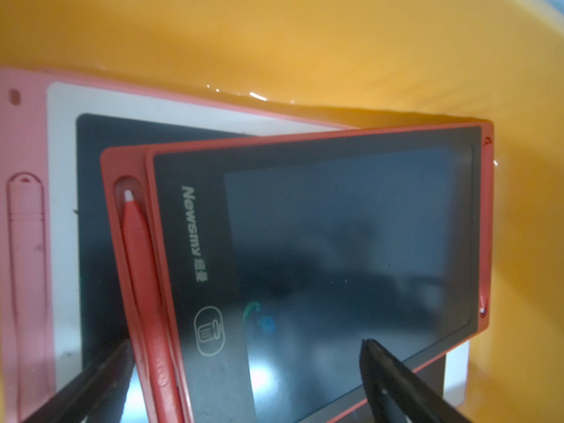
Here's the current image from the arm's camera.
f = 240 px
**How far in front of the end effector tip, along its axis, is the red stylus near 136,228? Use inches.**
Around 0.5 in

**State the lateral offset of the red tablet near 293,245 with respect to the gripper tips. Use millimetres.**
22 mm right

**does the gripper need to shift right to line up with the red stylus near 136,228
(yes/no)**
No

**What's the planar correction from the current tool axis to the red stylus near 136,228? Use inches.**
1.6 in left / 1.8 in up

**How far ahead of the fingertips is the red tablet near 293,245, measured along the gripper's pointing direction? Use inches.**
Around 1.3 in

